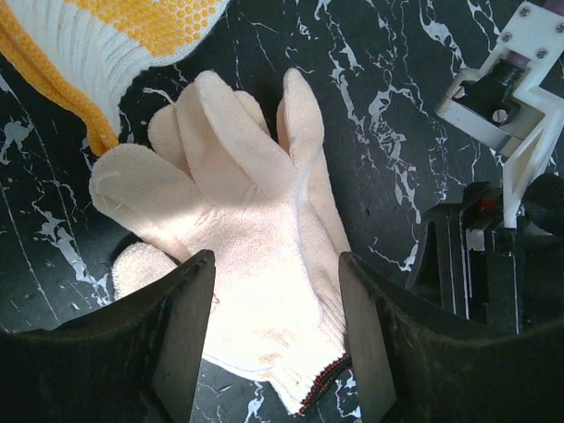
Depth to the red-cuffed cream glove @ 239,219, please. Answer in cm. 19.0 centimeters
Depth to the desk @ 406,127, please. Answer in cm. 27.3 centimeters
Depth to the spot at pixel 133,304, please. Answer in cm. 8.8 centimeters
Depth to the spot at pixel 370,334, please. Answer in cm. 9.7 centimeters
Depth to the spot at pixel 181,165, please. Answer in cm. 19.3 centimeters
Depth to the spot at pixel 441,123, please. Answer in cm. 28.9 centimeters
